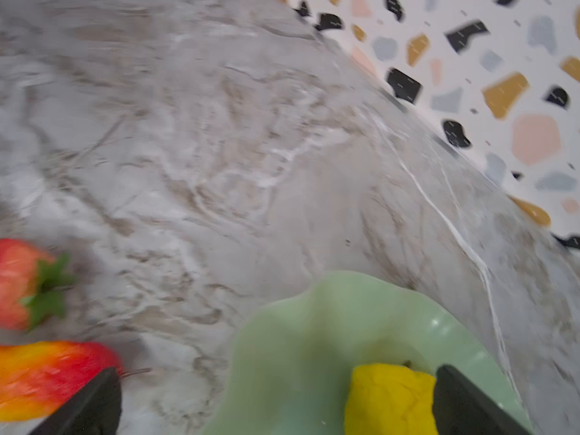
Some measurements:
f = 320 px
What depth would a depth sensor at the camera report for the point at x=230, y=41, in meters?
about 0.408m

the depth at the point at x=54, y=302, in meters?
about 0.202m

distance camera the point at x=205, y=75
(in meters)
about 0.369m

Judging from the image, how far is the point at x=230, y=41 from the point at x=111, y=86, in meters?
about 0.164m

Taking 0.2m as the threshold, is the point at x=533, y=193 beyond it from the camera?
yes

What is the depth value of the point at x=357, y=275, in meters?
about 0.240m

If I drew a straight line from the point at x=533, y=193 to the point at x=205, y=75, how long would it be, in meters?
about 0.448m

What distance separates the point at x=111, y=86 from the camera, in meters?
about 0.324m

